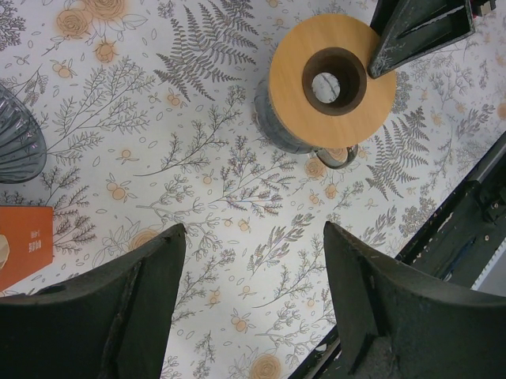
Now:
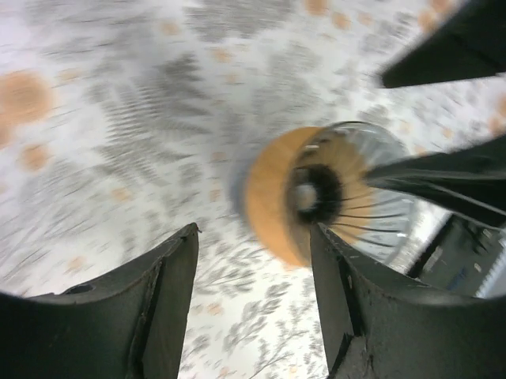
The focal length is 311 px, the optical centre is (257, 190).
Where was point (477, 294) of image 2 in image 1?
[486, 266]
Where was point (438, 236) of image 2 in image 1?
[451, 204]
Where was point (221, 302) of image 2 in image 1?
[250, 219]
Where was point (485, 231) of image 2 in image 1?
[494, 203]
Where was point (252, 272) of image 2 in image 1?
[280, 197]
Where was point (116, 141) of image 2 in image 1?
[176, 53]
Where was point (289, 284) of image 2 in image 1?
[313, 217]
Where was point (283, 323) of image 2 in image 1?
[305, 254]
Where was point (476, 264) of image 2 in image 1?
[485, 236]
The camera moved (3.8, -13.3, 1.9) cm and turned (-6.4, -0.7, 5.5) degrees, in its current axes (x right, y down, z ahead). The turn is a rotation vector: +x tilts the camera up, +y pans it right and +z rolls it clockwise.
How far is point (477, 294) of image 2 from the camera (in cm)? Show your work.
Same point in image 1: (486, 266)
Lens distortion: small
Without the rotation = (486, 266) rotated by (6.4, 0.7, -5.5) degrees = (493, 208)
Shift in y = 208 - 294 = -86 px
Pixels from centre = 208 - 190 = 18 px
Depth = (focal length * move down - pixels from centre * move ahead) / shift = (311 * (-13.3) - 18 * 1.9) / (-86) = (-4136.3 - 34.2) / (-86) = -4170.5 / (-86) = 48.5 cm
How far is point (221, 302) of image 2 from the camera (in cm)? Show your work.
Same point in image 1: (250, 219)
Lens distortion: small
Without the rotation = (250, 219) rotated by (6.4, 0.7, -5.5) degrees = (255, 185)
Shift in y = 185 - 302 = -117 px
Pixels from centre = 185 - 190 = -5 px
Depth = (focal length * move down - pixels from centre * move ahead) / shift = (311 * (-13.3) - (-5) * 1.9) / (-117) = (-4136.3 - (-9.5)) / (-117) = -4126.8 / (-117) = 35.3 cm
